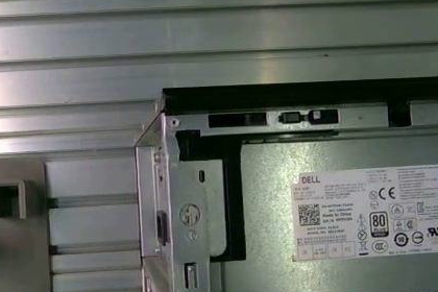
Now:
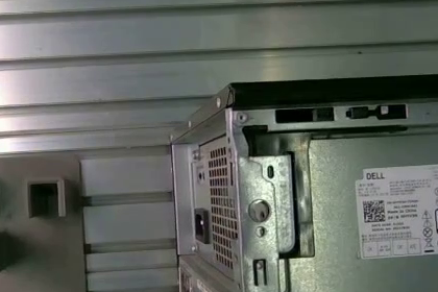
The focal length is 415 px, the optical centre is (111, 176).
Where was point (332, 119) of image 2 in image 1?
[264, 123]
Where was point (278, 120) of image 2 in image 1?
[211, 125]
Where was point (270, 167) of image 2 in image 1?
[201, 171]
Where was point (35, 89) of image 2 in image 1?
[3, 91]
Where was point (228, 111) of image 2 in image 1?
[162, 115]
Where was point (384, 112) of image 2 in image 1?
[316, 116]
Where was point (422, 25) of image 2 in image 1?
[387, 28]
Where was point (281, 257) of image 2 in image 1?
[213, 260]
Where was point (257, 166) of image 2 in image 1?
[188, 170]
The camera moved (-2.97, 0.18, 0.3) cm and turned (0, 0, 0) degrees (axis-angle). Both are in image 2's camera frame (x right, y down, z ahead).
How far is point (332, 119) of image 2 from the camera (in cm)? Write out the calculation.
In image 1: (264, 123)
Lens distortion: small
Corrected for the turn = (264, 123) rotated by (0, 0, 0) degrees = (264, 123)
Shift in x = 264 − 332 = -68 px
Pixels from centre = 264 − 111 = 153 px
Depth = (focal length × move right − pixels from centre × move ahead) ÷ shift = (415 × (-2.97) − 153 × 0.3) ÷ (-68) = (-1232.55 − 45.9) ÷ (-68) = -1278.45 ÷ (-68) = 18.8 cm
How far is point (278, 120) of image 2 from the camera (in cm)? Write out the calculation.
In image 1: (211, 125)
Lens distortion: small
Corrected for the turn = (211, 125) rotated by (0, 0, 0) degrees = (211, 125)
Shift in x = 211 − 278 = -67 px
Pixels from centre = 211 − 111 = 100 px
Depth = (focal length × move right − pixels from centre × move ahead) ÷ shift = (415 × (-2.97) − 100 × 0.3) ÷ (-67) = (-1232.55 − 30) ÷ (-67) = -1262.55 ÷ (-67) = 18.8 cm
